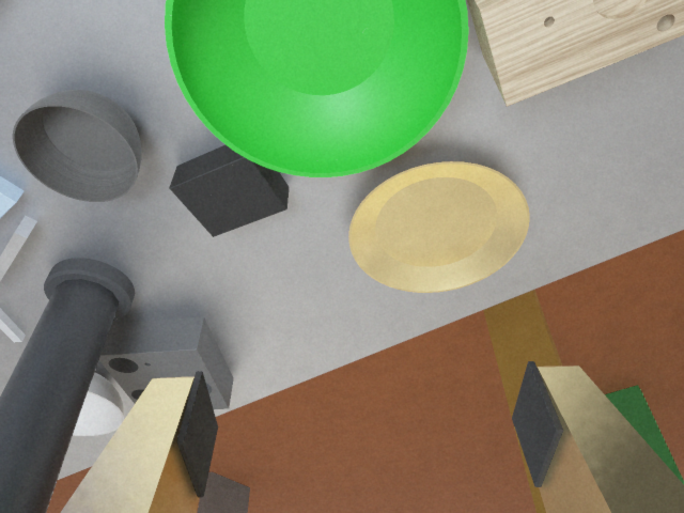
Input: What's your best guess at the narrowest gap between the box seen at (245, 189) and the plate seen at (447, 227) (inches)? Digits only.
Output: 2.5
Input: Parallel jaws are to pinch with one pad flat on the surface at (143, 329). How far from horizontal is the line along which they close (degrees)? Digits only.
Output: 0
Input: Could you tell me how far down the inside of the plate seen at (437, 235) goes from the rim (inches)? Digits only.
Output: 0.5
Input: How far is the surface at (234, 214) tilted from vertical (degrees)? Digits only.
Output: 90
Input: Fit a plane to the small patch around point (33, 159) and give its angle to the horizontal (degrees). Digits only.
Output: 84
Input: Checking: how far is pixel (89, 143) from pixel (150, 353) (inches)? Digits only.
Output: 10.2
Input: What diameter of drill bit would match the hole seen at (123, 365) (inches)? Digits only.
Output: 1.3
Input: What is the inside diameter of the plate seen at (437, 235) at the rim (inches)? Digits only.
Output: 6.7
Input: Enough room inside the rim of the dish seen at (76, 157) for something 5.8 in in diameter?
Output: no
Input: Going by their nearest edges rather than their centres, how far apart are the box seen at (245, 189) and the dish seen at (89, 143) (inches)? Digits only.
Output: 1.0
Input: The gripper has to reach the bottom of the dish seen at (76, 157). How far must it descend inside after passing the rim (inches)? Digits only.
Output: 1.4
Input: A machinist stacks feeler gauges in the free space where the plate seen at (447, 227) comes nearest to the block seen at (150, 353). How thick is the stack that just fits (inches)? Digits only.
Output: 8.4
